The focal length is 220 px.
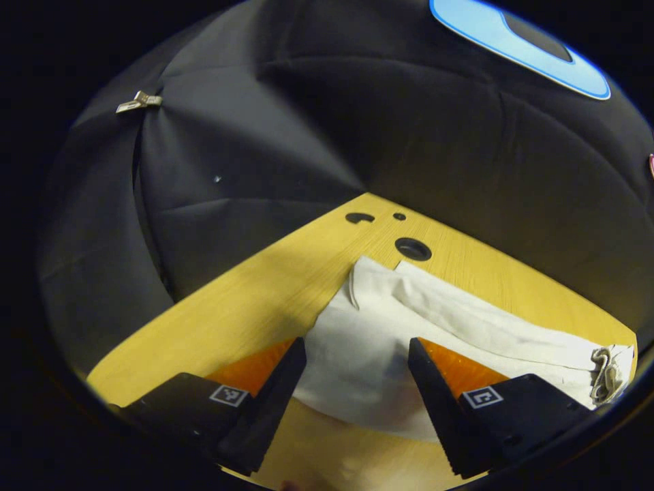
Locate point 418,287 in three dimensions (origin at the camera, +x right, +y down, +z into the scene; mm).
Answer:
(95, 50, 209)

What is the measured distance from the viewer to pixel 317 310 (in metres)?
0.179

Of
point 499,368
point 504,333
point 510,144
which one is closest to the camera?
point 499,368

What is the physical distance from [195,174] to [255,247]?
24.3 cm

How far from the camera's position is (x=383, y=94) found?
24.7 centimetres

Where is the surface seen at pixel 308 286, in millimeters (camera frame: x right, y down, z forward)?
(-18, 44, 202)

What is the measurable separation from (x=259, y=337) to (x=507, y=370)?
220 mm

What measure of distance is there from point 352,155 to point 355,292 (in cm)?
30.4

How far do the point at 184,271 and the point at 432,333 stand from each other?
54.8 centimetres

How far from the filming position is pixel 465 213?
1.057 ft

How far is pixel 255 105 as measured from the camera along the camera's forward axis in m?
0.328

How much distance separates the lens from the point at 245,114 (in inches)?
13.36

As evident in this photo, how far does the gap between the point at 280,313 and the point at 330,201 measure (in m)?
0.344

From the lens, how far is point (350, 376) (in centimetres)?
12.4

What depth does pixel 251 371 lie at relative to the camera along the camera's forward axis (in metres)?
0.096

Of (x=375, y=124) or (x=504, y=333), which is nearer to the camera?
(x=504, y=333)

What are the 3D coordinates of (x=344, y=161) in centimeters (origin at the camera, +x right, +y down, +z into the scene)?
(2.9, -18.7, 39.8)

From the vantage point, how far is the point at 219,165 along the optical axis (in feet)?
1.338

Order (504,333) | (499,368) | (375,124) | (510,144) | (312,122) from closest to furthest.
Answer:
1. (499,368)
2. (504,333)
3. (510,144)
4. (375,124)
5. (312,122)

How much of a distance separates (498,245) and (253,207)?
1.707 feet

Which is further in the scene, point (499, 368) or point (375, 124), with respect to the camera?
point (375, 124)

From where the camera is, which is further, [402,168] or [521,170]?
[402,168]

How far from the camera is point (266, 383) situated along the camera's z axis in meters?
0.085
